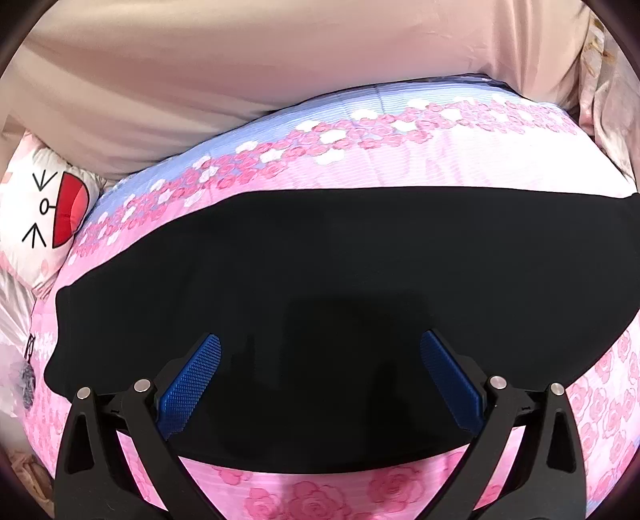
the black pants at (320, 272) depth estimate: 170 mm
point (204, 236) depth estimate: 208 mm
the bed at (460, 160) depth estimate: 228 mm
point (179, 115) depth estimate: 336 mm
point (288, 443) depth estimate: 111 mm
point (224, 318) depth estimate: 164 mm
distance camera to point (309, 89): 341 mm
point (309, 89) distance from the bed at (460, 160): 272 mm
